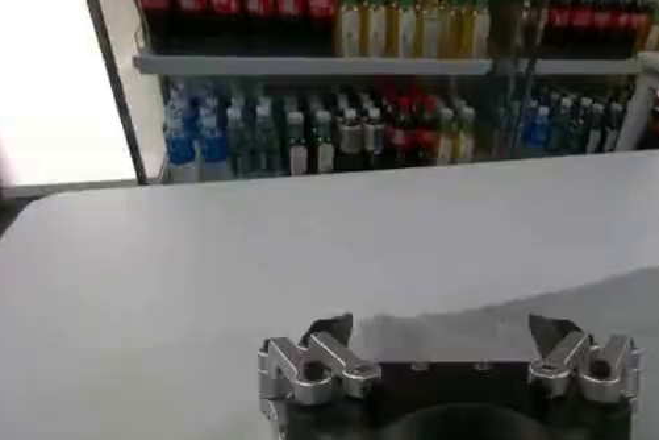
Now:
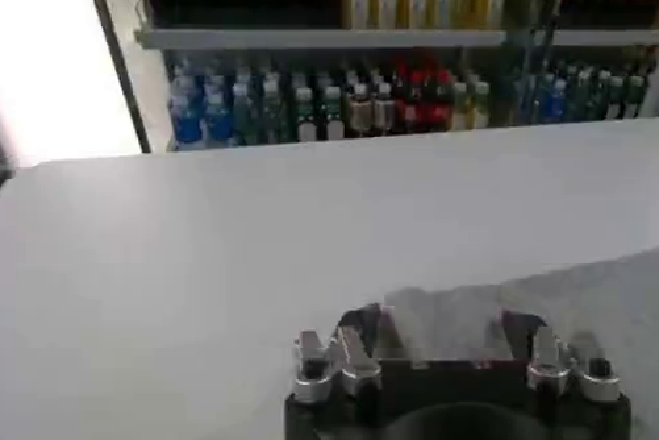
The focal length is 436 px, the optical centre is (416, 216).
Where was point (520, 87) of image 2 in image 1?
[504, 113]
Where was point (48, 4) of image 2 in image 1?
[47, 27]
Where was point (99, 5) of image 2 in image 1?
[100, 34]
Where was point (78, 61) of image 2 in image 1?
[74, 81]
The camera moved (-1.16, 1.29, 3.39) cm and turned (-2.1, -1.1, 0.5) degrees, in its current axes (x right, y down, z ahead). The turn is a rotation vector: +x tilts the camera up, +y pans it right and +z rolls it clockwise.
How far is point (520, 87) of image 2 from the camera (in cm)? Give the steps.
Match in image 1: (504, 113)
Lens distortion: small
Without the rotation = (504, 113) rotated by (2.1, 1.1, -0.5) degrees = (513, 95)
Shift in y = 95 - 87 = 8 px, too small to triangulate
Depth by eye: about 121.5 cm
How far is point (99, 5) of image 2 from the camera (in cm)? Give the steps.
Match in image 1: (100, 34)
Lens distortion: small
Without the rotation = (100, 34) rotated by (2.1, 1.1, -0.5) degrees = (106, 20)
Shift in y = 20 - 5 = 15 px
Pixels from centre = 20 - 216 = -196 px
Depth = (focal length * move down - pixels from centre * move ahead) / shift = (436 * 1.29 - (-196) * 3.39) / 15 = (562.44 - (-664.44)) / 15 = 1226.88 / 15 = 81.8 cm
